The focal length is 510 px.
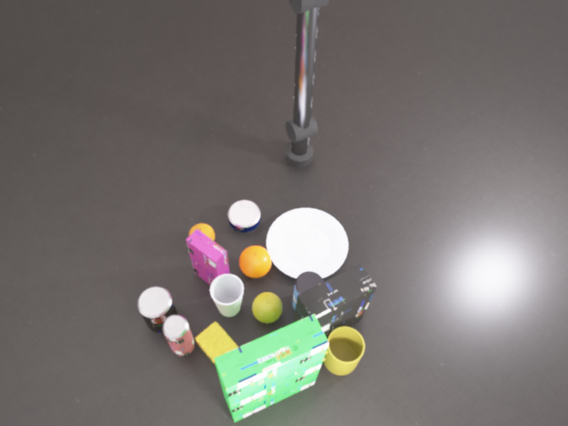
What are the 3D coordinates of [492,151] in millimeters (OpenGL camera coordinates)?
(625, 184, -1519)

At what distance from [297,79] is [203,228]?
0.433 metres

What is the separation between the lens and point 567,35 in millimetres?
1820

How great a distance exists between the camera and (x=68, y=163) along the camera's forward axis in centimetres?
143.7

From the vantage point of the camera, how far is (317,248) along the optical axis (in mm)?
1320

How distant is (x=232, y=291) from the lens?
121.6cm

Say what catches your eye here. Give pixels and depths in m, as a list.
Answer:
- box (207, 257): 1.114 m
- mug (343, 350): 1.180 m
- can (243, 215): 1.327 m

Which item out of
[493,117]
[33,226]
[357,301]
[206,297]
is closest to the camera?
[357,301]

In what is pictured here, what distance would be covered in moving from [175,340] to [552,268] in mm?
968

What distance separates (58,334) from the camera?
1.180m

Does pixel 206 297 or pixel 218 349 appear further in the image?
pixel 206 297

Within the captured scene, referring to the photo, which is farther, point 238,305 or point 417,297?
point 417,297

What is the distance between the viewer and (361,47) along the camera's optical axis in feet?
5.715

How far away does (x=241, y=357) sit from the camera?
0.868 m

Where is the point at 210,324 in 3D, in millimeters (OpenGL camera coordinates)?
(-168, -258, -1171)

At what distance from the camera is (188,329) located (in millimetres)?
1071

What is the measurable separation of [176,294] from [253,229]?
258mm

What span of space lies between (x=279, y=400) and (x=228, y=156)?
69.2cm
